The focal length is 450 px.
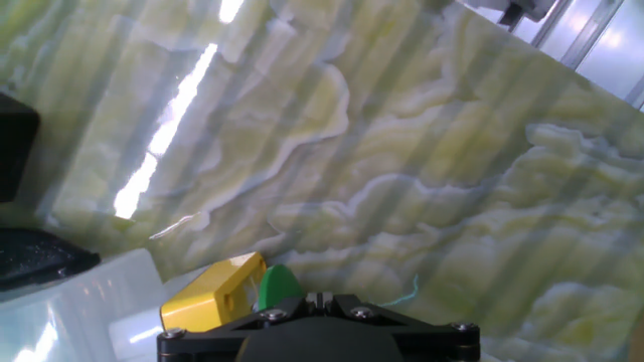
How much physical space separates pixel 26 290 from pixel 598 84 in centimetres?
35.7

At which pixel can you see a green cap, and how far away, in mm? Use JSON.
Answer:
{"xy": [276, 287], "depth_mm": 235}

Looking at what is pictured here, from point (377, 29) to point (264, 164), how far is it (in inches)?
4.15

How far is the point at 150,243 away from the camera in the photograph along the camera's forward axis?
30.8 cm

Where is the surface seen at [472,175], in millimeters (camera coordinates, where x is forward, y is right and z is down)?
(263, 85, -1)

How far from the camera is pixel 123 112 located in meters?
0.30

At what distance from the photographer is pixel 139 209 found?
12.03 inches

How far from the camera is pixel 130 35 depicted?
289mm

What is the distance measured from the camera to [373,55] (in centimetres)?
26.3

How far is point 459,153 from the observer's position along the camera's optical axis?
0.862 feet

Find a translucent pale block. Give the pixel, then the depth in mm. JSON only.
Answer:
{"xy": [91, 301], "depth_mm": 244}

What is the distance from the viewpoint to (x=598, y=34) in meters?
0.24

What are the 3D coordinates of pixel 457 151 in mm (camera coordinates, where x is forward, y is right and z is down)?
(263, 76, -15)

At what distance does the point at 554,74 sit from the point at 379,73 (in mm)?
94

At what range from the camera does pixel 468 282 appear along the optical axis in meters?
0.27

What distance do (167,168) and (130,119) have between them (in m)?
0.04

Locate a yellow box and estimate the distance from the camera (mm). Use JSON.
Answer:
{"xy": [209, 295], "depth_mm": 214}

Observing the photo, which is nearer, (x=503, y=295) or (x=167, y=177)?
(x=503, y=295)

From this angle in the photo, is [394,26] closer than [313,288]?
Yes

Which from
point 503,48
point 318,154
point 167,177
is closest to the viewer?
point 503,48
